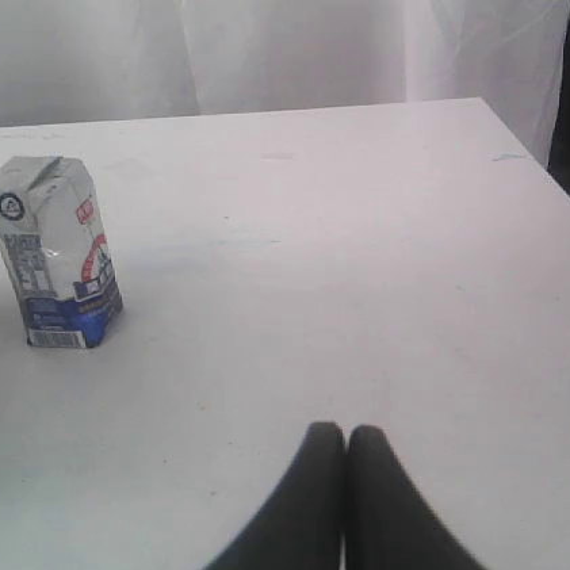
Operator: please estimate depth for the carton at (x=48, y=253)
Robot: About 36.2 cm from the camera.
